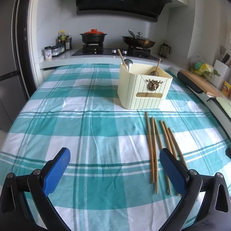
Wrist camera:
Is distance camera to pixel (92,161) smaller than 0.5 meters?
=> Yes
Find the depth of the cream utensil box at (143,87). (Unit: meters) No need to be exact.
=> It's roughly 0.31 meters from the lens.
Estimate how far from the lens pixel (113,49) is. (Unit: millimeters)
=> I'd say 996 millimeters.
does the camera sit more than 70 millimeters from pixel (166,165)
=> Yes
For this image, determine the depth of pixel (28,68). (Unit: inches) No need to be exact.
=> Pixel (28,68) sits about 21 inches away.
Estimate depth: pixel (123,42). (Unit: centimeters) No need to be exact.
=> Around 107 centimeters.
